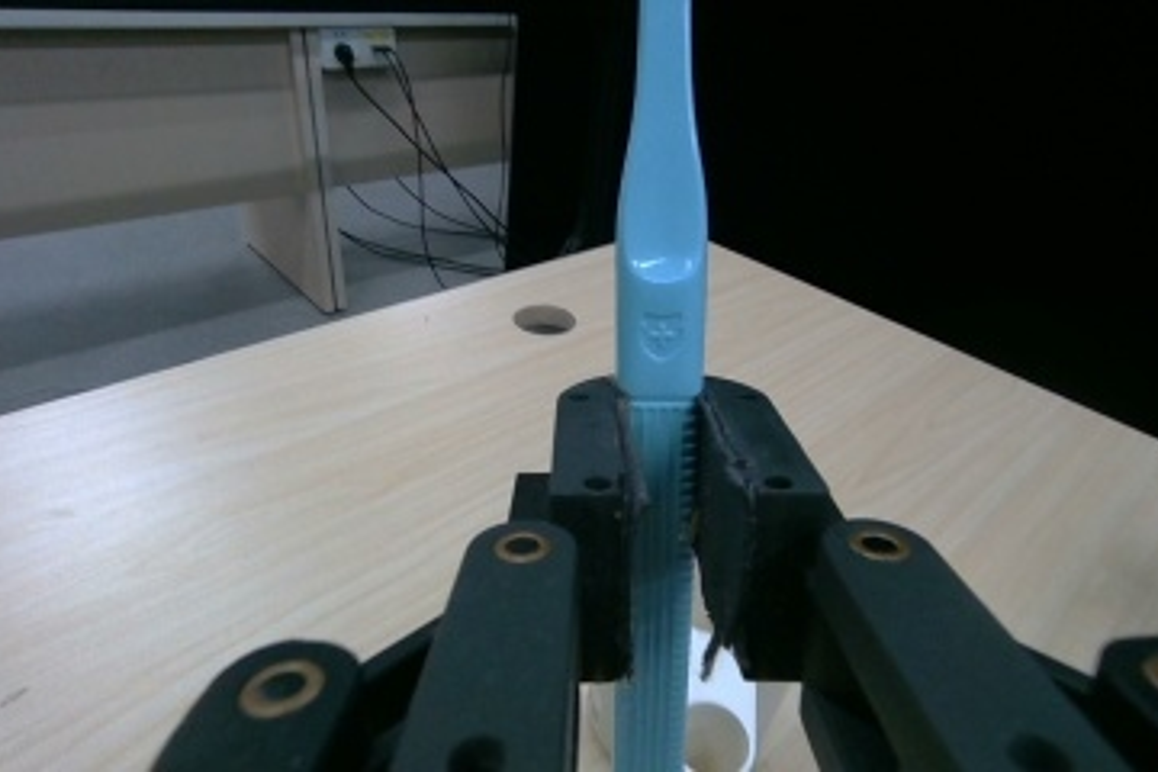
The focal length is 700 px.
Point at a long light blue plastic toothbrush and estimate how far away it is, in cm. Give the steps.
Pixel: (661, 217)
Opposite edges: (618, 385), (698, 386)
Size in the image = sqrt((698 - 618)**2 + (386 - 385)**2) = 80 px
Physical size ~ 1.1 cm
Distance = focal length * physical size / size in the image = 700 * 1.1 / 80 = 9.6 cm
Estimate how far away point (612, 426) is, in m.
0.090
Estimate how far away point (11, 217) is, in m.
1.159
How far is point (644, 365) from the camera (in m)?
0.097
